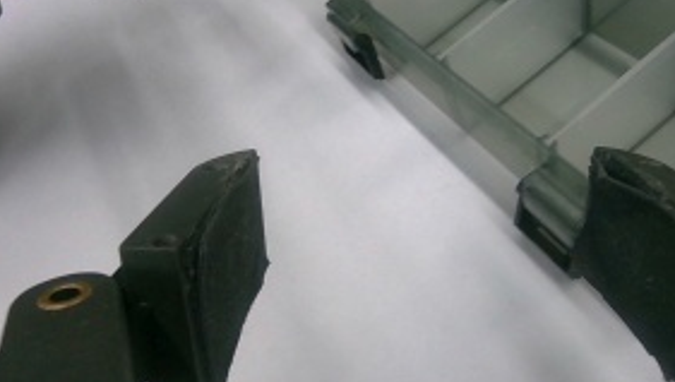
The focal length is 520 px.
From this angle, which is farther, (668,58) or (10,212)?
(10,212)

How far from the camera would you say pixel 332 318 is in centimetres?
18.5

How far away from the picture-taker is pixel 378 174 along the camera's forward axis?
8.15 inches

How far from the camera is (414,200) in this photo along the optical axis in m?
0.194

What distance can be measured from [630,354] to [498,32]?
108 millimetres

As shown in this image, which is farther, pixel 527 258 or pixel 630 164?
pixel 527 258

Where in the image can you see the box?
(647,42)

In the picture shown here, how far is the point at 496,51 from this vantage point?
6.92 inches

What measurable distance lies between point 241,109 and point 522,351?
17.1cm

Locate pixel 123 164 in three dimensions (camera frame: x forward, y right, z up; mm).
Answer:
(274, -107, 13)

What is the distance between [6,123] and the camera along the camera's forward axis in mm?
341

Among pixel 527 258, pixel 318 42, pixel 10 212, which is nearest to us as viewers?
pixel 527 258

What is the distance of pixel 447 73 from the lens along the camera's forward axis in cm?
16.3

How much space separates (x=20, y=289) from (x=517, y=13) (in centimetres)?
25.1

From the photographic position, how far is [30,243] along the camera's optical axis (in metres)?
0.273

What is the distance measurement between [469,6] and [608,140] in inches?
3.91

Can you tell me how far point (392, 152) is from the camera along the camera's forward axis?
209 millimetres

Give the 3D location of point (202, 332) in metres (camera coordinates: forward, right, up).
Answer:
(0.069, -0.017, -0.018)
